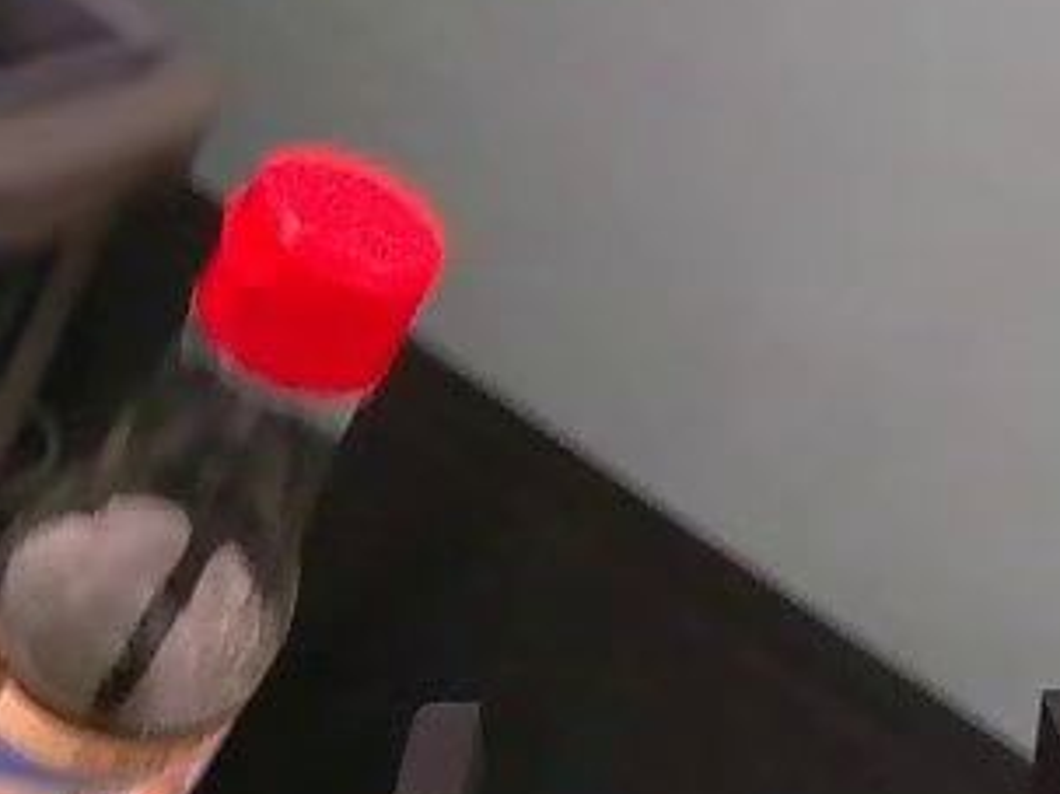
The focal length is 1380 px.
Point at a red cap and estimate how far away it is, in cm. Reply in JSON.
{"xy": [323, 274], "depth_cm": 18.2}
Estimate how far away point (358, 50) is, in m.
0.790
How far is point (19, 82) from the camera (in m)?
0.185
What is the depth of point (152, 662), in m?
0.208
